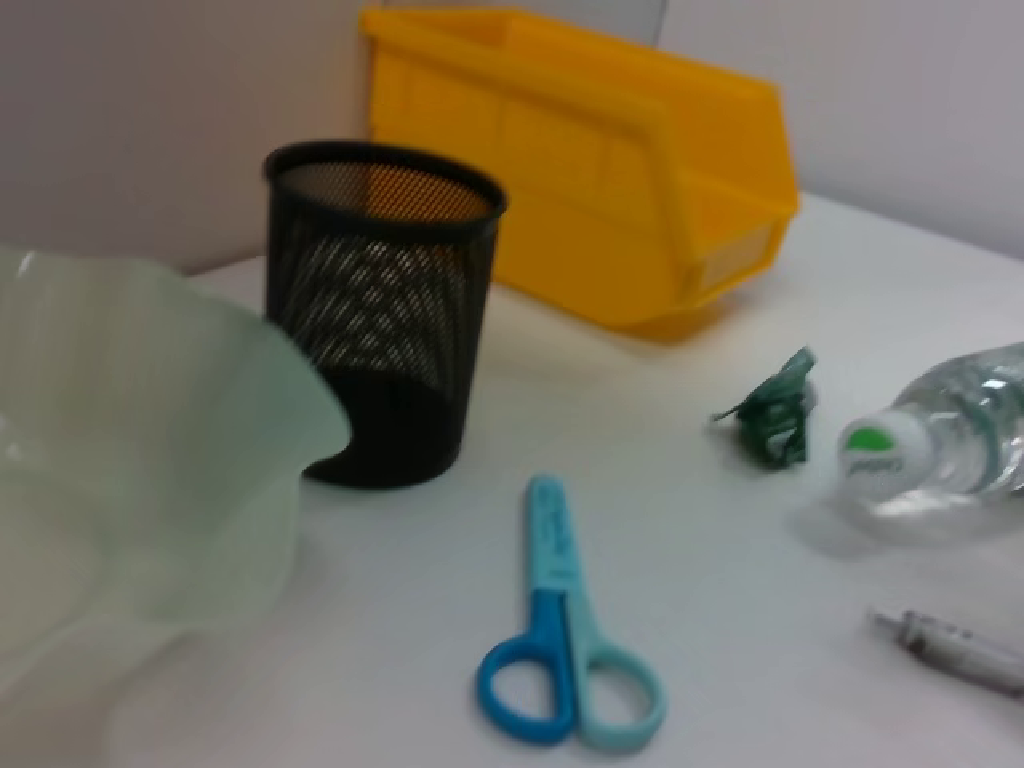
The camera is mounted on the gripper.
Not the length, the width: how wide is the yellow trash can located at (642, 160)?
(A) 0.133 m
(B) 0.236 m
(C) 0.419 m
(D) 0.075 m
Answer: (B)
